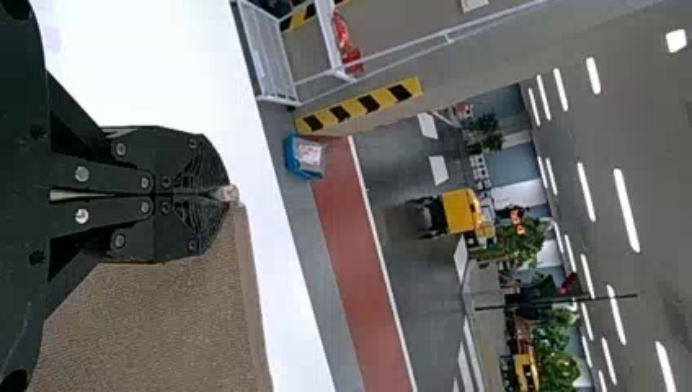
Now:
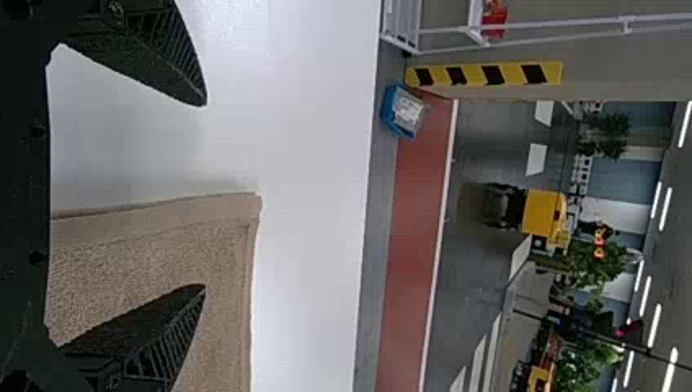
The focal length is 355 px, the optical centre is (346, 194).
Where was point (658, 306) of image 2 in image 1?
[582, 255]
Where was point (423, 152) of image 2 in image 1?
[337, 189]
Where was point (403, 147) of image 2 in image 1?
[318, 189]
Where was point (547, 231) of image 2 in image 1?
[471, 224]
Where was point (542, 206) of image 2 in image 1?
[458, 205]
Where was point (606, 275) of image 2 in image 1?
[534, 247]
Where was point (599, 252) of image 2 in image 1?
[520, 229]
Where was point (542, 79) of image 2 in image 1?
[408, 94]
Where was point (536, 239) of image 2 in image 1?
[468, 238]
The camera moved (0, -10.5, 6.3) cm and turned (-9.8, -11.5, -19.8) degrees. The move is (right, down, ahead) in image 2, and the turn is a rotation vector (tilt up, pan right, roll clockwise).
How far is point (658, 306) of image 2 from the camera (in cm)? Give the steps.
In image 1: (582, 255)
Lens distortion: small
Corrected for the turn = (582, 255) rotated by (9.8, 11.5, 19.8) degrees = (658, 298)
Shift in y = 298 - 306 = -8 px, too small to triangulate
Estimated depth: about 793.5 cm
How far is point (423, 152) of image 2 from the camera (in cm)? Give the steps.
In image 1: (337, 189)
Lens distortion: small
Corrected for the turn = (337, 189) rotated by (9.8, 11.5, 19.8) degrees = (421, 138)
Shift in y = 138 - 152 = -14 px
Pixels from centre = 138 - 194 = -56 px
Depth = (focal length * move down - pixels from centre * move ahead) / shift = (355 * (-10.5) - (-56) * 6.3) / (-14) = (-3727.5 - (-352.8)) / (-14) = -3374.7 / (-14) = 241.0 cm
